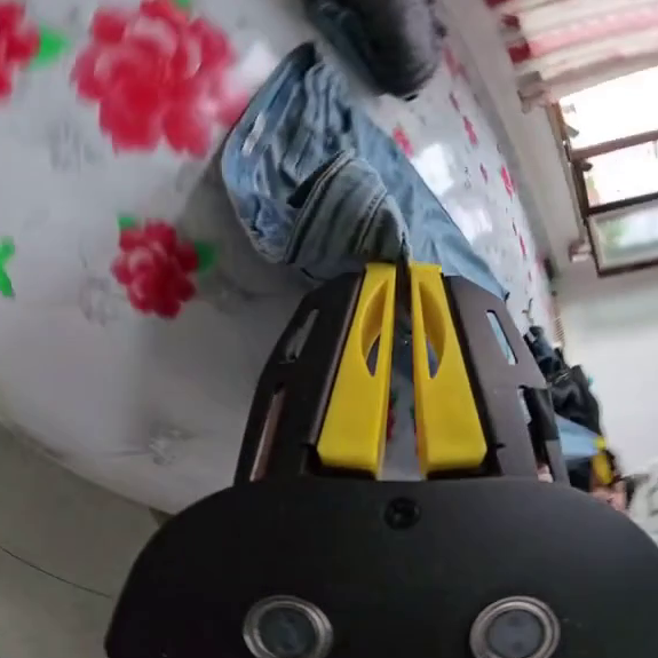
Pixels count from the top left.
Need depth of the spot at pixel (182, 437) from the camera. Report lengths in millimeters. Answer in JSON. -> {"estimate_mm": 234}
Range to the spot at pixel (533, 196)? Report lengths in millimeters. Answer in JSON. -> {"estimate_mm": 1618}
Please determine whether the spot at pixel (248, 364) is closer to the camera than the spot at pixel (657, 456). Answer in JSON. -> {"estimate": true}
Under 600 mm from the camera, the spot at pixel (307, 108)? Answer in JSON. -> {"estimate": true}
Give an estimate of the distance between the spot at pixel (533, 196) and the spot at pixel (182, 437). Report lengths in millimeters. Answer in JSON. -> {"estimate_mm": 2155}
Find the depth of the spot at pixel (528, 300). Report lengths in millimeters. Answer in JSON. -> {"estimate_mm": 1258}
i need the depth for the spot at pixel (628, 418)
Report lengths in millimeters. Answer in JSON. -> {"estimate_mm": 1385}
